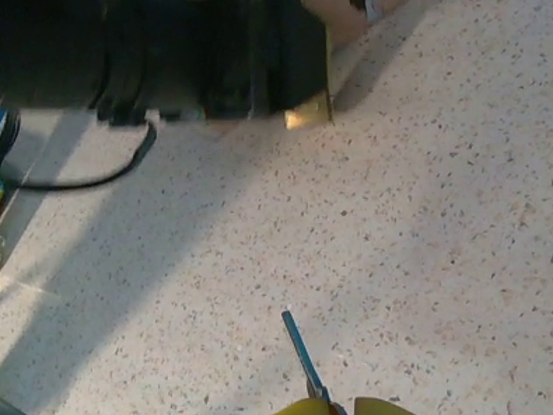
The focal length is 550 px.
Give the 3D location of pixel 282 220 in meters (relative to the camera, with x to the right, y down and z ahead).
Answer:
(0.004, 0.009, 0.348)

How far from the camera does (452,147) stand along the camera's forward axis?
0.951 ft

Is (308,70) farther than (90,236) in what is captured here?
No

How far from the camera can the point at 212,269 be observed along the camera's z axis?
1.214 ft

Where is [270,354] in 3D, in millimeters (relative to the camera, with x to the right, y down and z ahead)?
(-3, 83, 311)

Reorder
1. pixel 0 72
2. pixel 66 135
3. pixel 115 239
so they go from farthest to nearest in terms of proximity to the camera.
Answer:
pixel 66 135 > pixel 115 239 > pixel 0 72

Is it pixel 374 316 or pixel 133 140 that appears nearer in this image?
pixel 374 316

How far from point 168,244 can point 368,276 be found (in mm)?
175

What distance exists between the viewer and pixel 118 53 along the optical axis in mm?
229

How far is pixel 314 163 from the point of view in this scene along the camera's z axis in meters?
0.351

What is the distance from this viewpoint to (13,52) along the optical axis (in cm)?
20.3

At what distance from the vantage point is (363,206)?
31.2cm

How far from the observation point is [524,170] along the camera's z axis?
0.259 metres

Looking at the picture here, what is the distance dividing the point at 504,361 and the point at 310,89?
0.558ft

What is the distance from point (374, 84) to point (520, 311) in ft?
0.569

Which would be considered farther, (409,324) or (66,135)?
(66,135)

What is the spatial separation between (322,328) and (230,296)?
77 mm

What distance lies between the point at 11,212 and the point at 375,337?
462mm

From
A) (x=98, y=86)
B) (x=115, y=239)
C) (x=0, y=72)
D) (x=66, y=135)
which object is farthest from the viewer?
(x=66, y=135)

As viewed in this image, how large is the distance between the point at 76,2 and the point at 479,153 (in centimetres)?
19.6

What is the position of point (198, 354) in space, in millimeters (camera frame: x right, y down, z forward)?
(-49, 92, 347)

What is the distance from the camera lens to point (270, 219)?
35.5 cm

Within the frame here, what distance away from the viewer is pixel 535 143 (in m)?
0.260
